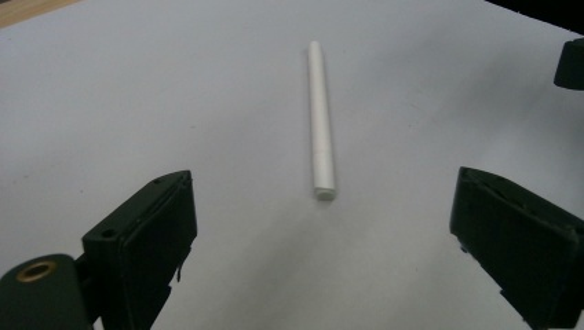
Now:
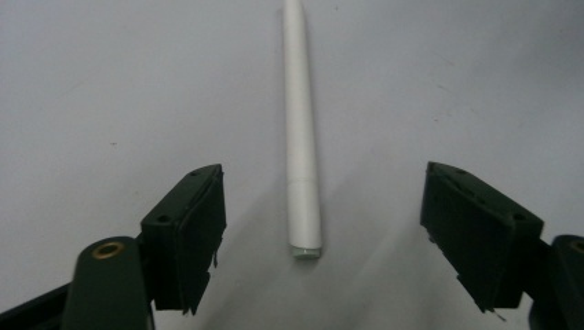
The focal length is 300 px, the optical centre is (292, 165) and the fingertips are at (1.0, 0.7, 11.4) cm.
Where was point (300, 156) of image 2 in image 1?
[321, 137]
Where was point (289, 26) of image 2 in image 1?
[313, 61]
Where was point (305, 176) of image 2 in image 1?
[324, 148]
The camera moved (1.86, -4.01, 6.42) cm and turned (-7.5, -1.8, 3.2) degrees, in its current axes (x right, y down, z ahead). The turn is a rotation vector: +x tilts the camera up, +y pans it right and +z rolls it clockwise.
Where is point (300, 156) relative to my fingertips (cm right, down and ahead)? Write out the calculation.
Match in image 1: (321, 137)
Lens distortion: small
Without the rotation = (321, 137) rotated by (7.5, 1.8, -3.2) degrees = (329, 95)
Shift in y = 95 - 156 = -61 px
Pixels from centre = 95 - 165 = -70 px
Depth = (focal length * move down - pixels from centre * move ahead) / shift = (300 * (-4.01) - (-70) * 6.42) / (-61) = (-1203 - (-449.4)) / (-61) = -753.6 / (-61) = 12.4 cm
Right of the camera = (x - centre x) * depth / focal length = (300 - 292) * 12.4 / 300 = 0.3 cm
Down from the camera = (y - centre y) * depth / focal length = (156 - 165) * 12.4 / 300 = -0.4 cm
Offset = (right, down, depth) - fingertips = (0.3, -0.4, 12.4) - (1.0, 0.7, 11.4) = (-0.7, -1.1, 1.0) cm
If I closed now, would that point be between the fingertips? maybe
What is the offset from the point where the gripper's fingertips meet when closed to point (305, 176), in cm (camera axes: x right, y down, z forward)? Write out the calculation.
Match in image 1: (324, 148)
Lens distortion: small
Without the rotation = (324, 148) rotated by (7.5, 1.8, -3.2) degrees = (332, 106)
Shift in y = 106 - 176 = -70 px
Pixels from centre = 106 - 165 = -59 px
Depth = (focal length * move down - pixels from centre * move ahead) / shift = (300 * (-4.01) - (-59) * 6.42) / (-70) = (-1203 - (-378.78)) / (-70) = -824.22 / (-70) = 11.8 cm
Right of the camera = (x - centre x) * depth / focal length = (305 - 292) * 11.8 / 300 = 0.5 cm
Down from the camera = (y - centre y) * depth / focal length = (176 - 165) * 11.8 / 300 = 0.4 cm
Offset = (right, down, depth) - fingertips = (0.5, 0.4, 11.8) - (1.0, 0.7, 11.4) = (-0.5, -0.3, 0.4) cm
If I closed now, would that point be between the fingertips? yes
